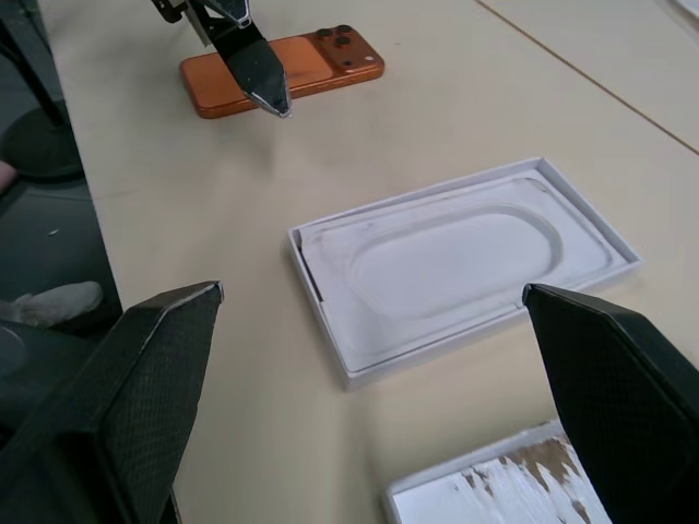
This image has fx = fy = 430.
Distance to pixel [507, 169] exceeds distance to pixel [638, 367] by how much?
24 cm.

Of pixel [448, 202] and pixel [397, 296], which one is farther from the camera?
Pixel [448, 202].

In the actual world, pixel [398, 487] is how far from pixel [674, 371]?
15 cm.

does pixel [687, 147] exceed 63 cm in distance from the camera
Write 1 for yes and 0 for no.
0

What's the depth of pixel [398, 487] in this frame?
19 cm.

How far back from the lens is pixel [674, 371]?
6 cm.

